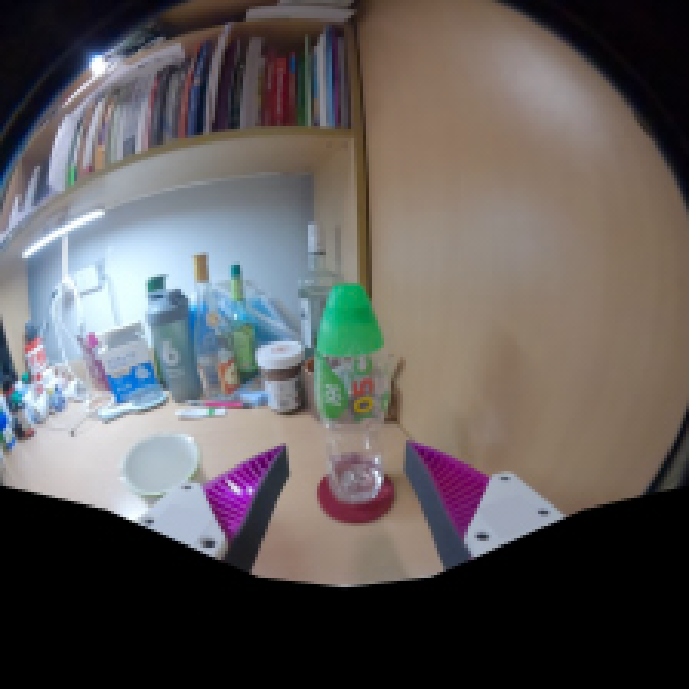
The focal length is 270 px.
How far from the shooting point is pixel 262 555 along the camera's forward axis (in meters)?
0.197

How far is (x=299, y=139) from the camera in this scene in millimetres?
328

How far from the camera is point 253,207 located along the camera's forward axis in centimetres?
64.7

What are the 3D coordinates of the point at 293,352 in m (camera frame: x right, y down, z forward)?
(-0.081, 0.014, 0.424)

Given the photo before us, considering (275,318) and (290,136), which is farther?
(275,318)

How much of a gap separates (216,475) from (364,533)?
206mm

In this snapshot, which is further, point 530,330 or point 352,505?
point 352,505

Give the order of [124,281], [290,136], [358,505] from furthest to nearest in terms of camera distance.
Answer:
[124,281]
[290,136]
[358,505]

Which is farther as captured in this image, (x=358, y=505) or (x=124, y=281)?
(x=124, y=281)

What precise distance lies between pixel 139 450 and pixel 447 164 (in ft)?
1.479

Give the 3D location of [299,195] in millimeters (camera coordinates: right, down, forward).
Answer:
(-128, -422, 679)

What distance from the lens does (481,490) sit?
89 mm

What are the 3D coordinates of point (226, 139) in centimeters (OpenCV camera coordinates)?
(-17.2, -29.5, 27.3)

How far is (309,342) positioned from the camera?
0.490 metres

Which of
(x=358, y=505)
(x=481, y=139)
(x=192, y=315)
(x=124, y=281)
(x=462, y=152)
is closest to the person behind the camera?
(x=481, y=139)

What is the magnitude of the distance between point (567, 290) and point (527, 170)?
3.85 inches

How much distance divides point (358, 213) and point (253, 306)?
271mm

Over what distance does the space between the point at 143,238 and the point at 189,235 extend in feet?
0.496

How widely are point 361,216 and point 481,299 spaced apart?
0.807 feet

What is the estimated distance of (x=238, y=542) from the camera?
69mm

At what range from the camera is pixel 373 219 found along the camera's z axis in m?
0.376

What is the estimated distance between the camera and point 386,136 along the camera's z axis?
0.292 meters

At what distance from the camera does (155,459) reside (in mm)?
227
